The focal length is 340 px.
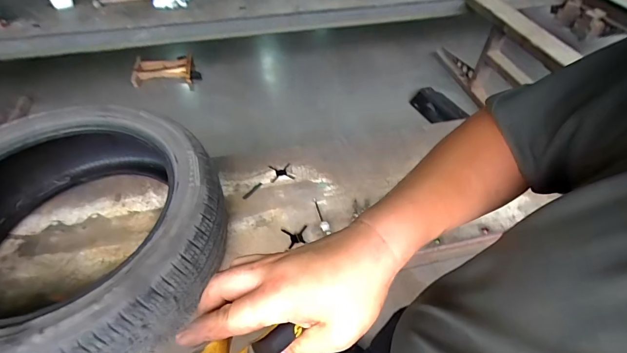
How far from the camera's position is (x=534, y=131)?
0.943ft

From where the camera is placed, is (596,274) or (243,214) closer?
(596,274)

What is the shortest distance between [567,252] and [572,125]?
109mm

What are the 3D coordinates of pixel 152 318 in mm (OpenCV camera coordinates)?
(-322, 284, 675)

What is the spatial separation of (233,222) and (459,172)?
0.82 metres

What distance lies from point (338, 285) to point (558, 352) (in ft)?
0.44

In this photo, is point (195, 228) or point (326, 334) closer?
point (326, 334)

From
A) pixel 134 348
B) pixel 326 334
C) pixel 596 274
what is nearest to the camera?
pixel 596 274

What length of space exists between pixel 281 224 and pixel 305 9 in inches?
63.19

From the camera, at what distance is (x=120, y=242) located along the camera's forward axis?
993mm

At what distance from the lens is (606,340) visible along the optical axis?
16.6 centimetres

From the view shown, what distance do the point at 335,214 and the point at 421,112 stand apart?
4.479ft

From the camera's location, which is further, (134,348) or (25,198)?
(25,198)

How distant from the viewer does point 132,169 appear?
45.28 inches

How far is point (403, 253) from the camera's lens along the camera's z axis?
0.27 m

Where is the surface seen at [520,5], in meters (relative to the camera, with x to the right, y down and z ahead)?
(1.279, -1.057, 2.081)

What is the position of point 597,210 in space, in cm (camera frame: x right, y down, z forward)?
(16.4, 2.0, 19.4)

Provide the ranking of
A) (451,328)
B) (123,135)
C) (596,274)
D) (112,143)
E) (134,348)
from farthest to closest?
(112,143) > (123,135) > (134,348) > (451,328) > (596,274)

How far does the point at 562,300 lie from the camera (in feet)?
0.63

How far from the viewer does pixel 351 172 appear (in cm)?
115.1

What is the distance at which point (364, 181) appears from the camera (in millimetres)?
1121

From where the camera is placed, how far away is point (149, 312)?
66.3cm

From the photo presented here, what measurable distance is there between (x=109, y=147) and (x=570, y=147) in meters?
1.31
